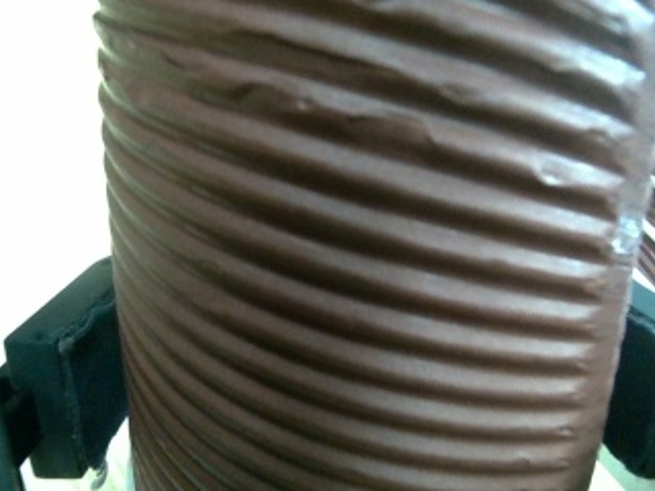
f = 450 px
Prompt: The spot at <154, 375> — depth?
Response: The camera is 6.0 cm from the spot at <154, 375>.

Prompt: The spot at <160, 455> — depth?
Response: The camera is 6.3 cm from the spot at <160, 455>.

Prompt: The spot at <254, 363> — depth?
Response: The camera is 5.1 cm from the spot at <254, 363>.

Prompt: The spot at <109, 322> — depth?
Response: The camera is 7.0 cm from the spot at <109, 322>.

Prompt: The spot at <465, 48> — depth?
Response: The camera is 4.1 cm from the spot at <465, 48>.

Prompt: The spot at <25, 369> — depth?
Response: The camera is 6.0 cm from the spot at <25, 369>.

